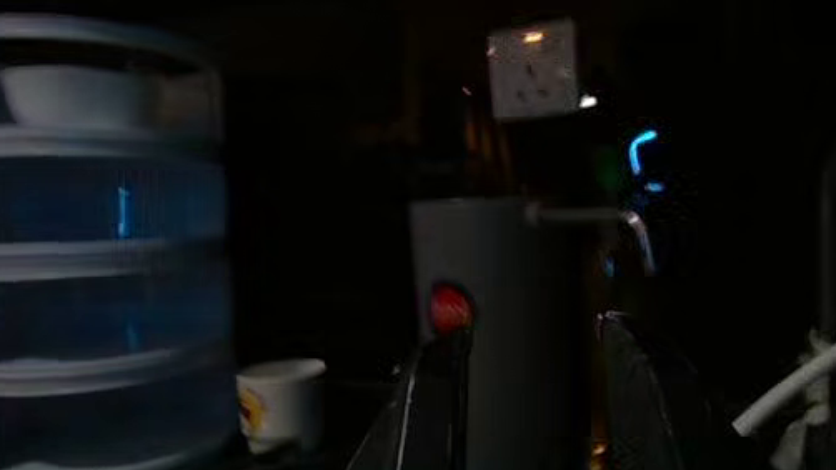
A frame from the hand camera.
What is the distance between the camera and the white bowl, in millimetres?

602mm.

Could a parallel gripper set to 30mm close around the white bowl?

No.

